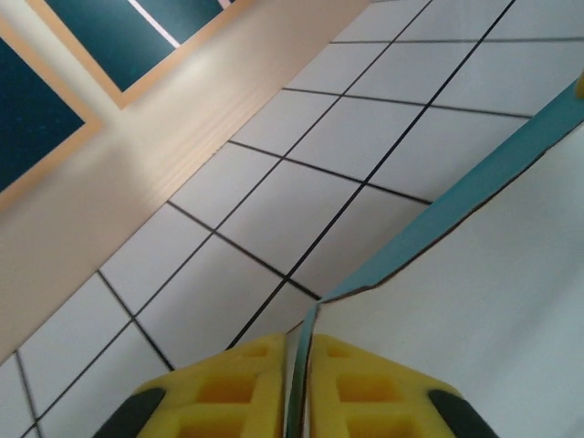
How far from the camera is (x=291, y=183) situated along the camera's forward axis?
12.94 inches

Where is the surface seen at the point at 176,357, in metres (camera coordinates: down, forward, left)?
(0.098, 0.260, 0.082)

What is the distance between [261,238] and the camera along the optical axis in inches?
11.82

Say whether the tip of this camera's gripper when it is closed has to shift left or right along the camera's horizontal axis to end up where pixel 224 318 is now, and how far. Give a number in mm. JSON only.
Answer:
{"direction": "left", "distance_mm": 50}

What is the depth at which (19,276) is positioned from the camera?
12.74 inches

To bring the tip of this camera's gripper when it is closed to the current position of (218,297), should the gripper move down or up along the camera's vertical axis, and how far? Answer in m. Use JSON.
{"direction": "down", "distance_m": 0.025}

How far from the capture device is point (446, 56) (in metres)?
0.355

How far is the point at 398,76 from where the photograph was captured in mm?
367

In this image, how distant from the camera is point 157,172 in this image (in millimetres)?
379

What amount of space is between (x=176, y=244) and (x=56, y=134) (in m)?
0.139

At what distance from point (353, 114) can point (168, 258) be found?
8.88 inches

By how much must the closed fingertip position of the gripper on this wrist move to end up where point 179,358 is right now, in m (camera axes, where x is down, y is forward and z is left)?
(0.064, 0.164, 0.081)

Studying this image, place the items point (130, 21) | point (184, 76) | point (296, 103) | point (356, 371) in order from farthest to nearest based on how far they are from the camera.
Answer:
point (296, 103) > point (184, 76) > point (130, 21) > point (356, 371)

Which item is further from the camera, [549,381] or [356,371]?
[549,381]

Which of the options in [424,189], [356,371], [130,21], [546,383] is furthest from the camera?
[130,21]

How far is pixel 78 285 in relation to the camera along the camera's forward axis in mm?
360

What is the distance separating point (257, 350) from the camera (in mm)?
81

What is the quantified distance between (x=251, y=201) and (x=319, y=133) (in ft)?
0.320

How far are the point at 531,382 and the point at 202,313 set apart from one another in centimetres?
21.0

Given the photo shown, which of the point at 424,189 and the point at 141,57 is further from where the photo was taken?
the point at 141,57

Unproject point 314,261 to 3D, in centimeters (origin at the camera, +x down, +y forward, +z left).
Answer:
(2.9, 26.3, -1.7)

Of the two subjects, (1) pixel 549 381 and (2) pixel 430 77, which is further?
(2) pixel 430 77

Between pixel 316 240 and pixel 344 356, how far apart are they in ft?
0.651

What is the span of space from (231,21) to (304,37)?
0.107 meters

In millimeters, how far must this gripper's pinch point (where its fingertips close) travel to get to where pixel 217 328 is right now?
181

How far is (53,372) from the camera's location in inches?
11.85

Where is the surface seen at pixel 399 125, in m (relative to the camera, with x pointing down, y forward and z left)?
(-0.084, 0.318, -0.096)
